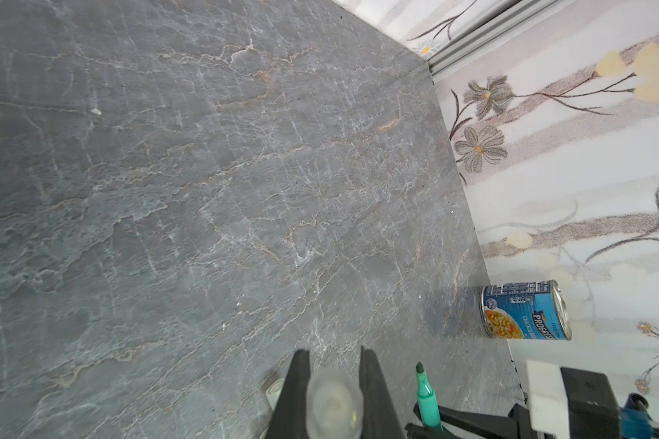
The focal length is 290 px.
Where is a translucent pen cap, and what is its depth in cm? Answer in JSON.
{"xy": [334, 405], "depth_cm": 6.9}
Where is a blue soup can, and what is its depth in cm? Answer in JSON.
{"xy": [523, 309], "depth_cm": 46.2}
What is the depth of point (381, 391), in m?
0.073
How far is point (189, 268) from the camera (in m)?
0.189
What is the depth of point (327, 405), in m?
0.069
